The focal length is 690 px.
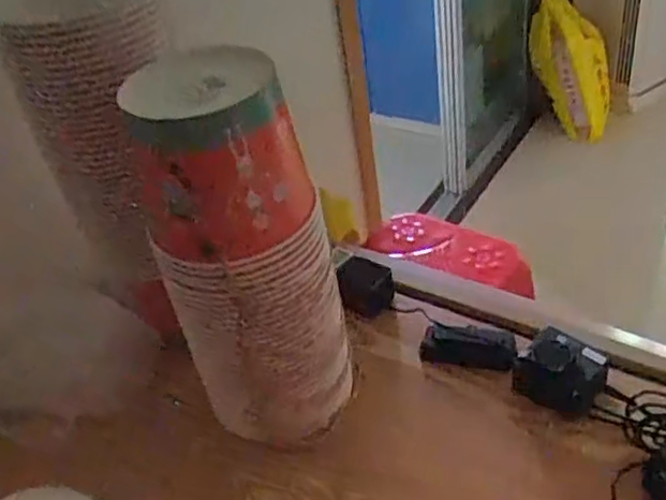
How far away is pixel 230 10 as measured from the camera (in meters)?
1.540

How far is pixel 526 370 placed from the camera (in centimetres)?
73.5

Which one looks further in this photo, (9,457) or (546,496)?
(9,457)

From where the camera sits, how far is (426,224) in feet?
4.151

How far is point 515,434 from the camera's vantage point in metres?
0.705

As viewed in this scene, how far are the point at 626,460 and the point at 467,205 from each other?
1.807 meters

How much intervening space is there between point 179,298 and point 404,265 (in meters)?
0.376

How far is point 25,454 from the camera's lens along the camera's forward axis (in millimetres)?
785

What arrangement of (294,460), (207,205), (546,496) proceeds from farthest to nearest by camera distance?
1. (294,460)
2. (546,496)
3. (207,205)

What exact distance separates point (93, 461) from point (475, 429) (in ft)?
1.385

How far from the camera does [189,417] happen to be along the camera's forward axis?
776 millimetres

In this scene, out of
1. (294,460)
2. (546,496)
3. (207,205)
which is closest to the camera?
(207,205)

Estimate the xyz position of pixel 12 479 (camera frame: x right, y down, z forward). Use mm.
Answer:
(-352, 251, 773)

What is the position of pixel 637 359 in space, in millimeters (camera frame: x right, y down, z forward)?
(346, 125, 772)

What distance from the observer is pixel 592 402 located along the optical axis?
702mm

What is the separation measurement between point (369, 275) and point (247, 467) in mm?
281

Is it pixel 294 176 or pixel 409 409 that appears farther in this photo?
pixel 409 409

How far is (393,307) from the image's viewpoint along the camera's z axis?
85.3 centimetres

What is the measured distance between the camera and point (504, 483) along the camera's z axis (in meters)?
0.671

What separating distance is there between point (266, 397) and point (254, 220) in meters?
0.211

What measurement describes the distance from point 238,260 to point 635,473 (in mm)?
422

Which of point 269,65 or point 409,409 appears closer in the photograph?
point 269,65

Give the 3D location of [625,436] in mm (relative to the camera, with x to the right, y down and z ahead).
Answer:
(288, 183, 670)
